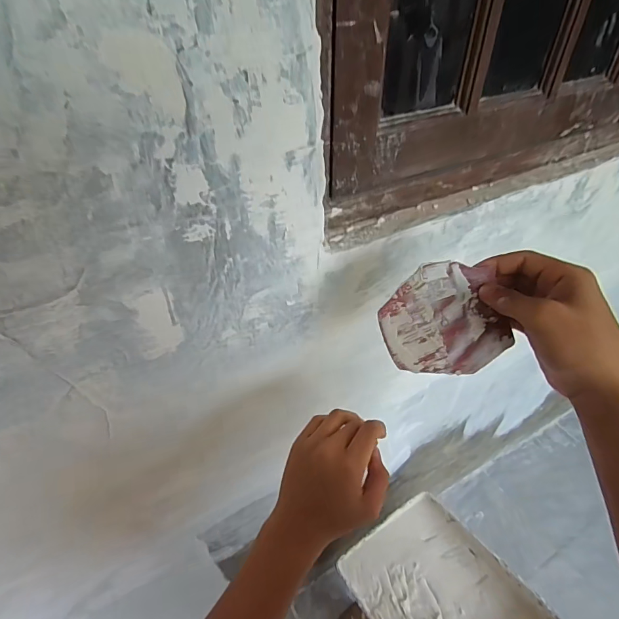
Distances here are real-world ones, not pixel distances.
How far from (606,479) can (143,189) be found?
1.270 ft

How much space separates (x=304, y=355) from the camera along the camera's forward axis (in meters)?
0.481

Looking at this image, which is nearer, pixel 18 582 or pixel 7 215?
pixel 7 215

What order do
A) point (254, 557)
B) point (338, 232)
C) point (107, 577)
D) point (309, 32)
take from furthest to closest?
point (107, 577) → point (338, 232) → point (254, 557) → point (309, 32)

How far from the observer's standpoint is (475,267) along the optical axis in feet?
1.080

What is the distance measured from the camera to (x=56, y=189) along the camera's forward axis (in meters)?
0.249

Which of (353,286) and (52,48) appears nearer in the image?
(52,48)

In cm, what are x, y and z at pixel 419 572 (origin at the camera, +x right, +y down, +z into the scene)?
(22.4, 53.6, 79.2)

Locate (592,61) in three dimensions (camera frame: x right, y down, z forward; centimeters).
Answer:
(35.2, -30.9, 48.4)

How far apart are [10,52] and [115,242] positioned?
120mm

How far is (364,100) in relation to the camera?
35.3 cm

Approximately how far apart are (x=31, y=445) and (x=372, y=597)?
28.24 inches

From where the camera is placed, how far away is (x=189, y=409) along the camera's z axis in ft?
1.422

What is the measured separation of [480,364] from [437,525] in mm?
682

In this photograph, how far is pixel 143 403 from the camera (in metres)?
0.398

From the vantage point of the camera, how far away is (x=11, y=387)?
315 millimetres

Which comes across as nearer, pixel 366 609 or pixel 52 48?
pixel 52 48

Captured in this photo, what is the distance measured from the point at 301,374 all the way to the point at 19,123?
1.227ft

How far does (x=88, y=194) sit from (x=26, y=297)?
0.089 meters

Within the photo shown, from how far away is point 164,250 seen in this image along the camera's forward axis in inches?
12.15

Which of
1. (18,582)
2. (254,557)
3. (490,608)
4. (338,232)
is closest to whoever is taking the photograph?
(254,557)

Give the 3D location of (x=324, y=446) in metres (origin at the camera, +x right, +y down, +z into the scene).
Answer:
(0.014, 0.124, 0.351)

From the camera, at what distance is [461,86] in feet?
1.335
